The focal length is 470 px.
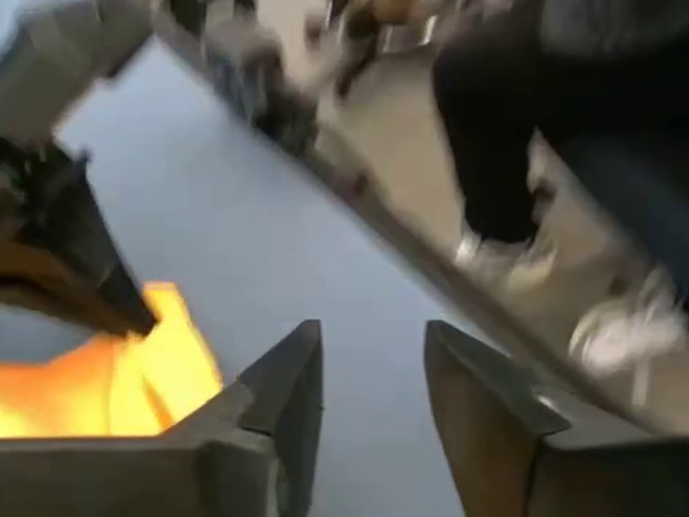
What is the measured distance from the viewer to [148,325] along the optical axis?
0.717 ft

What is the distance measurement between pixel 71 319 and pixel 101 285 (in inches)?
0.79

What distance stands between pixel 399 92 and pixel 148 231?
3.968 ft

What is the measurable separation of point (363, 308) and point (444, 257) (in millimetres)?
48

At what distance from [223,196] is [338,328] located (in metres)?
0.111

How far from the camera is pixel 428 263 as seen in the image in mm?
233

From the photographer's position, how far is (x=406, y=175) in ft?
3.789

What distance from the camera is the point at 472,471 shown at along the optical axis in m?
0.079

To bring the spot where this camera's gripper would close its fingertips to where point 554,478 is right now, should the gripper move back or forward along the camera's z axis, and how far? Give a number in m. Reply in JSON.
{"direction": "back", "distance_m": 0.054}

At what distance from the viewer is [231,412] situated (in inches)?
2.49

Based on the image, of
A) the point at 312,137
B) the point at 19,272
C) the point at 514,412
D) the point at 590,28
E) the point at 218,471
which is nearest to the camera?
the point at 218,471

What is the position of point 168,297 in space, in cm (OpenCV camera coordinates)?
(-8.9, 2.0, 23.3)

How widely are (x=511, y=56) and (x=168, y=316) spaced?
557 millimetres

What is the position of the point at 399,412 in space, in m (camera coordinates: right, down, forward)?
(0.023, 0.065, 0.196)

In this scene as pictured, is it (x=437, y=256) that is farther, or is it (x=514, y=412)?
(x=437, y=256)

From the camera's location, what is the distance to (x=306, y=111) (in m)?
0.265

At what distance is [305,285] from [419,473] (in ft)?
0.332

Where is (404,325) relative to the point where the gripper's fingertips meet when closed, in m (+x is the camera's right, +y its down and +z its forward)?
(0.021, 0.011, 0.108)

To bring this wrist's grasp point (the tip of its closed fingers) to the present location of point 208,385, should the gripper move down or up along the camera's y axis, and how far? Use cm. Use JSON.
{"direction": "down", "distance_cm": 3.6}

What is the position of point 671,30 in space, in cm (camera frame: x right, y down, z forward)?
(34.0, -23.7, 49.3)

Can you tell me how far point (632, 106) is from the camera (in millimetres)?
521

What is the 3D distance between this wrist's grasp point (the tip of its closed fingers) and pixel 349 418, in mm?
99

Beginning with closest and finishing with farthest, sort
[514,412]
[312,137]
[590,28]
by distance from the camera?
1. [514,412]
2. [312,137]
3. [590,28]

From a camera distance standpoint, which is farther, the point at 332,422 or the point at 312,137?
the point at 312,137

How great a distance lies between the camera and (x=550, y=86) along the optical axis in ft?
1.895

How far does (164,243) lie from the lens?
0.851 feet
